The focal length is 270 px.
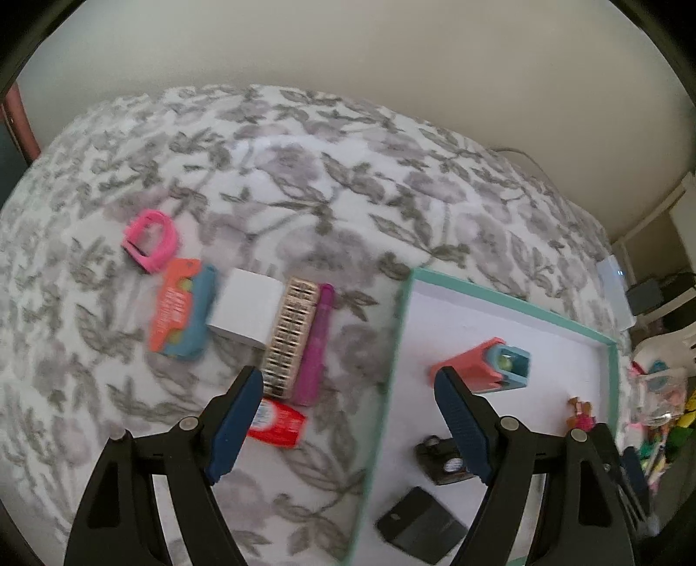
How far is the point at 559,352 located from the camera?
20.6 cm

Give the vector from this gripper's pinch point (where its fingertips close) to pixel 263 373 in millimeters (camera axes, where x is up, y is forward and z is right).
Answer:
(-11, 25, -51)

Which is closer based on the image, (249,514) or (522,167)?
(249,514)

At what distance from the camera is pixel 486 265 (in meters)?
0.231

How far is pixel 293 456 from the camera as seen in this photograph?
0.494 ft

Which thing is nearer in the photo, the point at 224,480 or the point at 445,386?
the point at 445,386

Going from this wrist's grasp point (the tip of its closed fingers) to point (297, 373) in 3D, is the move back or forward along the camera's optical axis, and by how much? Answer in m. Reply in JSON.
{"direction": "forward", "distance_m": 0.030}

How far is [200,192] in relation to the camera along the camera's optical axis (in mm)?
211

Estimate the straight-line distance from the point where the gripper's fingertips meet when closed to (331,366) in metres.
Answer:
0.049

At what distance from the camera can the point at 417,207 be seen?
0.787ft

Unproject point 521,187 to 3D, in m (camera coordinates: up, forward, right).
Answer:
(0.160, 0.299, 0.251)

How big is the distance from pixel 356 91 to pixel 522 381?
42.7 cm

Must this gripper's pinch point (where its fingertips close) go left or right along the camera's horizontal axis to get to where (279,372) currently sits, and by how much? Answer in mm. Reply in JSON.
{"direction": "left", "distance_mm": 41}

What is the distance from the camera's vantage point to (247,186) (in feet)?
0.714

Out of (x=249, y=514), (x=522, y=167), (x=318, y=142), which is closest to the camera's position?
(x=249, y=514)

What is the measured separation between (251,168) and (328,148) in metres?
0.088

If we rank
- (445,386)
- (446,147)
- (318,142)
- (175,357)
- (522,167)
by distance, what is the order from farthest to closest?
(522,167) → (446,147) → (318,142) → (175,357) → (445,386)

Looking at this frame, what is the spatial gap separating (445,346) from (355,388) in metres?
0.076

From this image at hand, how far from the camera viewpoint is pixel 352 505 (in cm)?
14.1

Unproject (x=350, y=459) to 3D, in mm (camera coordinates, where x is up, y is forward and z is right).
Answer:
(-106, 155, 3)

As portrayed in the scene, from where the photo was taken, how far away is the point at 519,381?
117mm

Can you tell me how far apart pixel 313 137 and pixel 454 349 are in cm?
26.3

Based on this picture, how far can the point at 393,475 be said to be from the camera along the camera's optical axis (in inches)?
5.95

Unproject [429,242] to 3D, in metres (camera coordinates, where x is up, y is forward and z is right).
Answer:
(0.051, 0.229, 0.074)

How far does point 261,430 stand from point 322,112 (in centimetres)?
35.8

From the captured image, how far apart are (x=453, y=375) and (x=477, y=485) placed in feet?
0.463

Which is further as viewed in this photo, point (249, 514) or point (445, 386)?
point (249, 514)
